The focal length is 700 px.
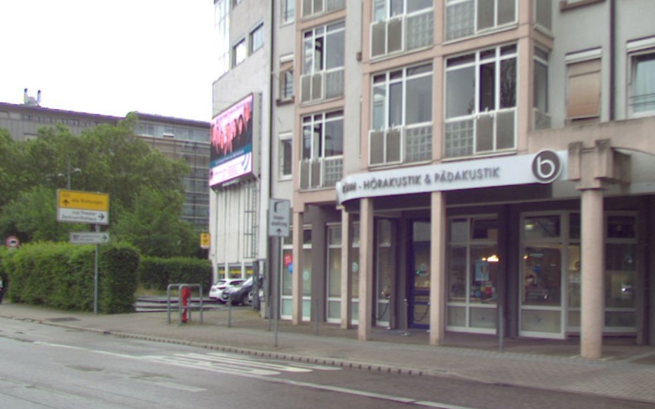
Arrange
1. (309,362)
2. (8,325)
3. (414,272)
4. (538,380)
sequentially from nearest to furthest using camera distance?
(538,380), (309,362), (414,272), (8,325)

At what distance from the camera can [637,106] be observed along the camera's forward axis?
15.4m

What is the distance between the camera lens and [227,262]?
2099 inches

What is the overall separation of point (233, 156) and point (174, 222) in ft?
82.8

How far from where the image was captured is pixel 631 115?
1518cm

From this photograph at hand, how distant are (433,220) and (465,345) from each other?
167 inches

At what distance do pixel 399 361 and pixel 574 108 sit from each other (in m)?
6.86

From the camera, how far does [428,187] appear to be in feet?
55.3

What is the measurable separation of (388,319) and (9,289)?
973 inches

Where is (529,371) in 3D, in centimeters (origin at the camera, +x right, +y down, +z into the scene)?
(374, 301, 1269)

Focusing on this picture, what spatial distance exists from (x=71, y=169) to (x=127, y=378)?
202 ft

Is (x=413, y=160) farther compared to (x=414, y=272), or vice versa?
(x=414, y=272)

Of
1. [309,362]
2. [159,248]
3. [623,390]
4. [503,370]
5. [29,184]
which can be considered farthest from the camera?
[29,184]

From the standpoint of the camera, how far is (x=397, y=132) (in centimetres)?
1765

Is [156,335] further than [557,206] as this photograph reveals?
Yes

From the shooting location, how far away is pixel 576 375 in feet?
40.9

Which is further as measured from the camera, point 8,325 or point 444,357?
point 8,325

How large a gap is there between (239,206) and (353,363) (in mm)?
37650

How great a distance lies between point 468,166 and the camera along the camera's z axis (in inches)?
636

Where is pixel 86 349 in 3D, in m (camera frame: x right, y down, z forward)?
(-6.23, 3.66, 18.02)

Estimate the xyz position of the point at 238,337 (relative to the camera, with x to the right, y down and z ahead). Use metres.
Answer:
(-2.65, 3.87, 20.75)

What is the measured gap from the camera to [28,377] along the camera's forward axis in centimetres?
1194

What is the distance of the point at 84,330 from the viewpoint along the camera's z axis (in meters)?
24.2
